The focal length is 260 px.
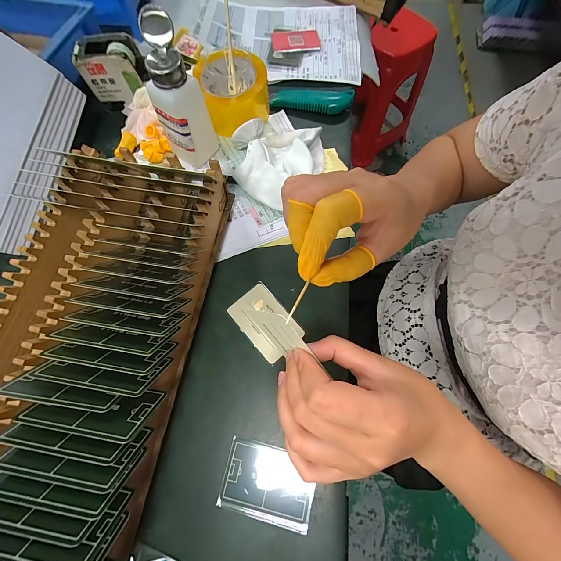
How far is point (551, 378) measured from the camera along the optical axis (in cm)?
18.0

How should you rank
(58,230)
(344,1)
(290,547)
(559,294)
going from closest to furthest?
(559,294)
(290,547)
(58,230)
(344,1)

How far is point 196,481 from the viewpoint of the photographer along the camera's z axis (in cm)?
25.4

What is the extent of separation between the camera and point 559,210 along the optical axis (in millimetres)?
189

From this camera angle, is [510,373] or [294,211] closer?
[294,211]

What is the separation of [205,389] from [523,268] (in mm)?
322

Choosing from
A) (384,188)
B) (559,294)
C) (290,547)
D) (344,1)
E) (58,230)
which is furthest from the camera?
(344,1)

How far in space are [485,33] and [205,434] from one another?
7.874 ft

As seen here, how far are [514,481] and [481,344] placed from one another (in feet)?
0.331

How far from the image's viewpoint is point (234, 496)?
0.249 meters

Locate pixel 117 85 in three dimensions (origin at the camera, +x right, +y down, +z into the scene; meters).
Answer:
(-0.241, -0.289, 0.382)

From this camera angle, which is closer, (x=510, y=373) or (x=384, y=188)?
(x=384, y=188)

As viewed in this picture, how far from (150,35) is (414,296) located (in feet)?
1.466

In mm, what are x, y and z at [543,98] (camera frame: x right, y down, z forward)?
(210, -145, 206)

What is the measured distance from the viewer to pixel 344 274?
0.181 meters

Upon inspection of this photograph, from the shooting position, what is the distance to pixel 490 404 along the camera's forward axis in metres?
0.224

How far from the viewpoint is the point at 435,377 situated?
13.26 inches

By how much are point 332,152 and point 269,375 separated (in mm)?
333

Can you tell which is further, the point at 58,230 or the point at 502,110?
the point at 58,230

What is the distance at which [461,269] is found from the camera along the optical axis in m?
0.260

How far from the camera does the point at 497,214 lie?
8.96 inches

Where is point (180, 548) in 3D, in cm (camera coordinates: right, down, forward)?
(-9.1, 24.5, 23.6)

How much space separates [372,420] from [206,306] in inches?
8.86
